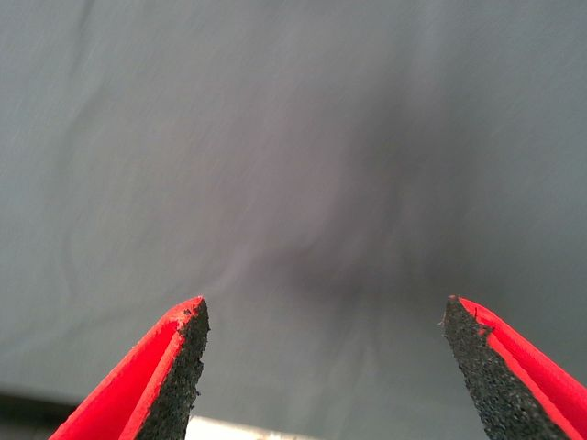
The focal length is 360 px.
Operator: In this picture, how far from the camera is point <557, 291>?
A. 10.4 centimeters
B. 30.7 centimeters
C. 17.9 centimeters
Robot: C
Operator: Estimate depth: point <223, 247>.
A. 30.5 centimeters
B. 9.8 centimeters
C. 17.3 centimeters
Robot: C
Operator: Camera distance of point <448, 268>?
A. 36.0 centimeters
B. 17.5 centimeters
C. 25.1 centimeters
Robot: B
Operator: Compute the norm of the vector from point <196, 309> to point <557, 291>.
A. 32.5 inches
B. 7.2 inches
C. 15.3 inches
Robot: B
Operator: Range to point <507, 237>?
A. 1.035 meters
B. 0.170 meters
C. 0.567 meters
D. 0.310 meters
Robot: B
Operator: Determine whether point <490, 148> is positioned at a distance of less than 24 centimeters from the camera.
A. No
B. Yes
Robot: B
